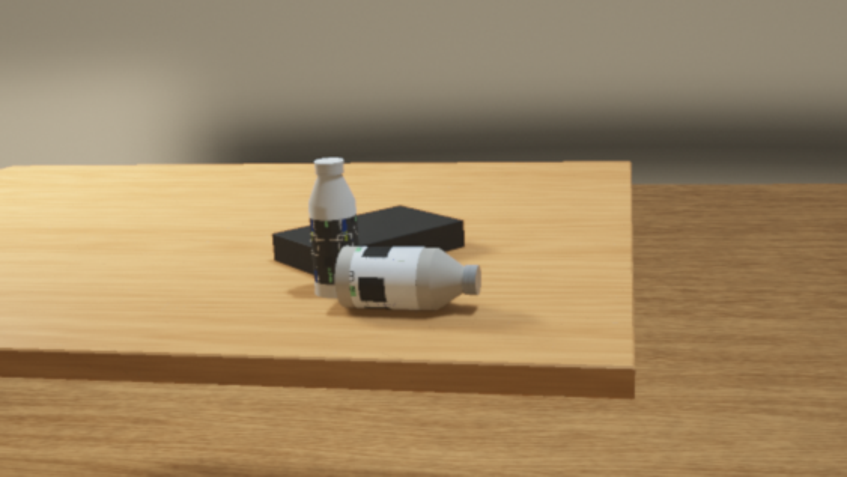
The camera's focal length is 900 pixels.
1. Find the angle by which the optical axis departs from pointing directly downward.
About 75 degrees
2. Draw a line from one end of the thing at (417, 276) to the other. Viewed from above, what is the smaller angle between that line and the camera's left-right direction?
About 15 degrees
